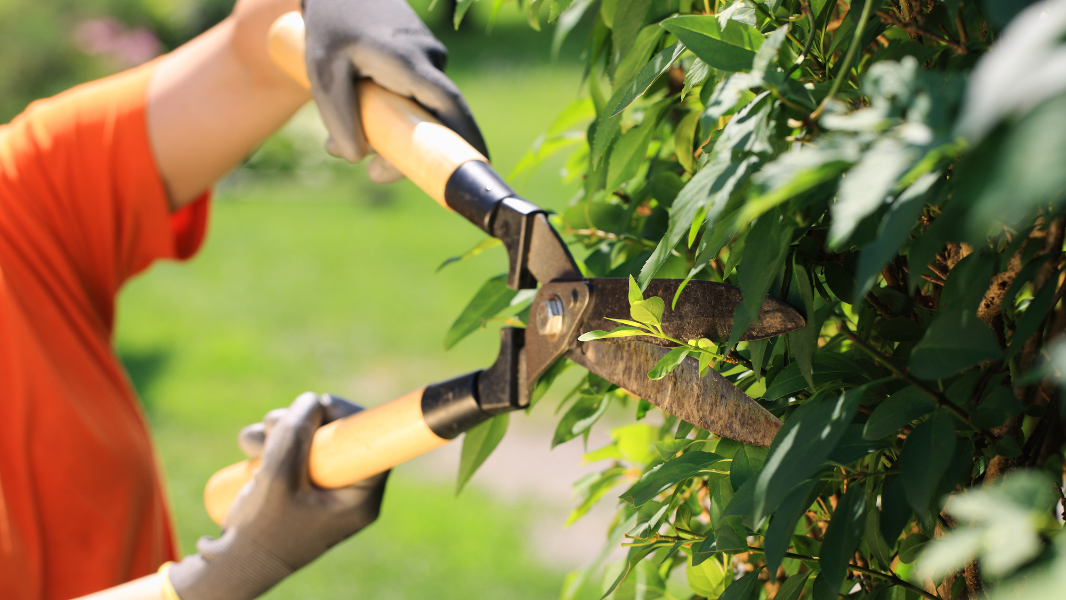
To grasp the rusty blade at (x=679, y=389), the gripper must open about 46 mm.
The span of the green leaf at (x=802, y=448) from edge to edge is 32 mm.
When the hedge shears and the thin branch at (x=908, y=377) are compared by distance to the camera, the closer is the thin branch.
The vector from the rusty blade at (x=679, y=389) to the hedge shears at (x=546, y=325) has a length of 160 mm.
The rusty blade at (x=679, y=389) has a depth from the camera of 820 mm.
